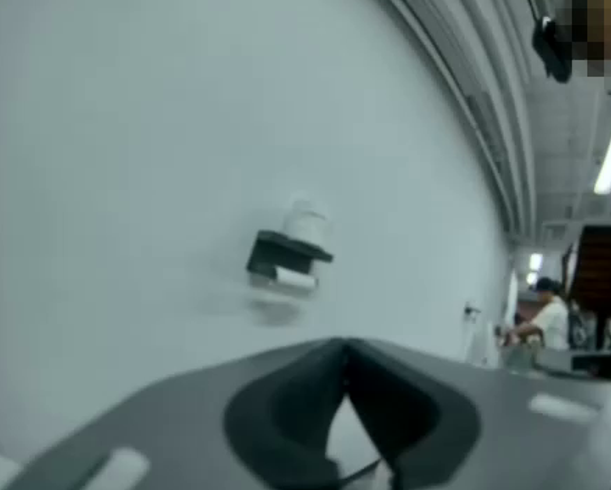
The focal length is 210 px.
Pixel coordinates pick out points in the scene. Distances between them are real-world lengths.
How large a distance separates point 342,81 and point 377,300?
2.717ft

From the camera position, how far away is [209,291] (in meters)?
0.461

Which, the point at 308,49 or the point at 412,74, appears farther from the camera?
the point at 412,74

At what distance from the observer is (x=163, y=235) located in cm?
41.1

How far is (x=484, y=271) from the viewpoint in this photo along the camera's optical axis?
1571 millimetres

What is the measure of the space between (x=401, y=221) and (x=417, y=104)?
72.1cm

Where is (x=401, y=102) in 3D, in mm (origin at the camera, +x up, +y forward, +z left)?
(698, 825, -443)

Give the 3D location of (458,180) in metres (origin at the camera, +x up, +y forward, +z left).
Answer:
(0.447, 1.179, -1.047)

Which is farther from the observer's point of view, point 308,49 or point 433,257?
point 433,257

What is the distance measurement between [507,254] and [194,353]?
12.641 feet

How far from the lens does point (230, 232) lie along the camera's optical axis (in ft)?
1.583

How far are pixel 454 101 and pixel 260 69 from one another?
1.684 m

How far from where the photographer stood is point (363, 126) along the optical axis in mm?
695

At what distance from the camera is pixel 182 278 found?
1.415 ft

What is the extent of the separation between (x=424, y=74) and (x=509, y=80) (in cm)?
61.1

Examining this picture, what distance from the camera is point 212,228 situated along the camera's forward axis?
1.516 feet

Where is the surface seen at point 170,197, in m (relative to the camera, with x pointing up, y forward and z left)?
(0.096, 0.414, 0.286)

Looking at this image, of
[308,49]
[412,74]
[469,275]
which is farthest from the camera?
[469,275]

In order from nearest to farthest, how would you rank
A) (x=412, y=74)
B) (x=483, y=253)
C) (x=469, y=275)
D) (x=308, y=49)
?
(x=308, y=49)
(x=412, y=74)
(x=469, y=275)
(x=483, y=253)

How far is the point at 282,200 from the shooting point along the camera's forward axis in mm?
545

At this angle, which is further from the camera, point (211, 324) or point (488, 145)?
point (488, 145)

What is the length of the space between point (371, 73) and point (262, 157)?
2.226ft

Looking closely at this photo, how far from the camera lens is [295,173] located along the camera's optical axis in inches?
22.07
